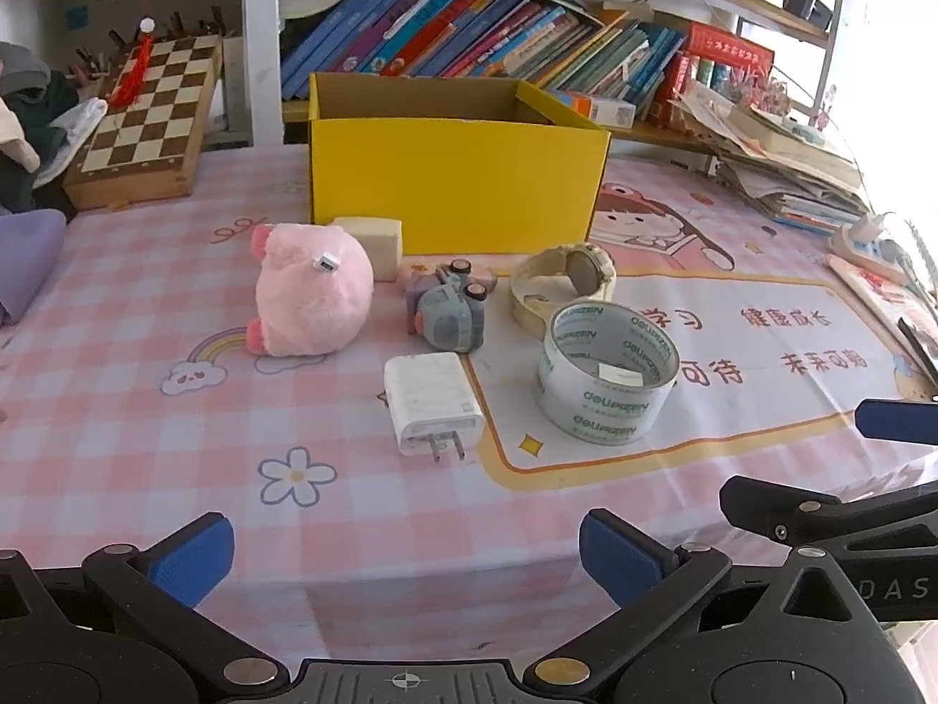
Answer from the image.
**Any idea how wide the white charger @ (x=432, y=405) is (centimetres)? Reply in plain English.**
To fit around the white charger @ (x=432, y=405), the fingers should spread 4.5 centimetres.

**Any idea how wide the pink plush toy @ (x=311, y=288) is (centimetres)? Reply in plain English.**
To fit around the pink plush toy @ (x=311, y=288), the fingers should spread 6.9 centimetres.

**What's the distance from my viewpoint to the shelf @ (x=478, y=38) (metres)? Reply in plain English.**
Looking through the camera, the shelf @ (x=478, y=38) is about 0.641 metres away.

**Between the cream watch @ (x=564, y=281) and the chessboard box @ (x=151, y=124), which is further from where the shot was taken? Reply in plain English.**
In terms of distance to the camera, between the chessboard box @ (x=151, y=124) and the cream watch @ (x=564, y=281) the larger belongs to the chessboard box.

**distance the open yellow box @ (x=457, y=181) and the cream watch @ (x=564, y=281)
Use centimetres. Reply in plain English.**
Measured point to point, the open yellow box @ (x=457, y=181) and the cream watch @ (x=564, y=281) are 11.8 centimetres apart.

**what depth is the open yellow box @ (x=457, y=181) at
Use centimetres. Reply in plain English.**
In this image, the depth of the open yellow box @ (x=457, y=181) is roughly 38.2 centimetres.

